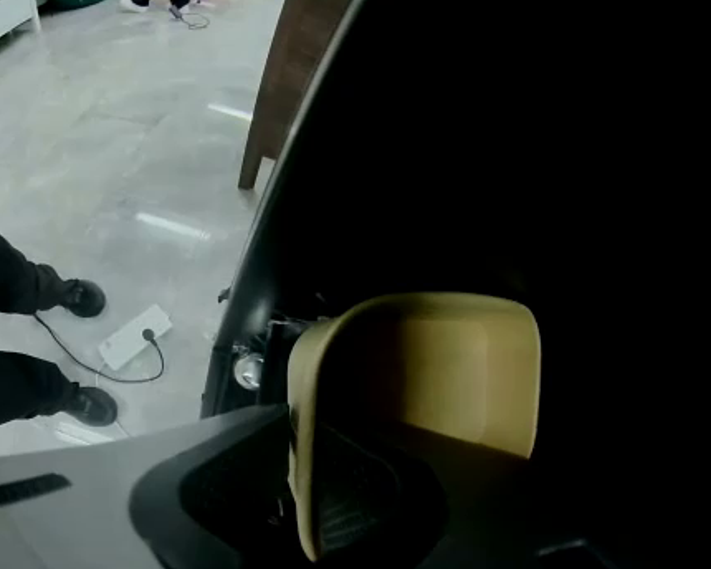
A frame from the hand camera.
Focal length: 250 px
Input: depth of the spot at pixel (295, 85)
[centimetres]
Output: approx. 54.4 centimetres
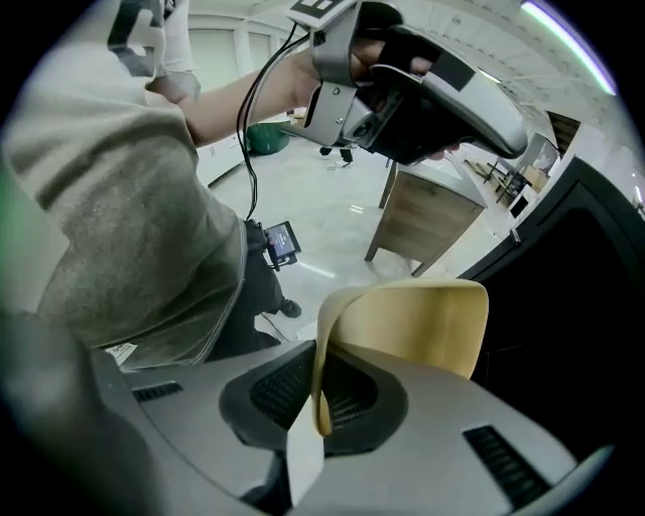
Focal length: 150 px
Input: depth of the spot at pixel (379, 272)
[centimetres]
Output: approx. 115.4 centimetres
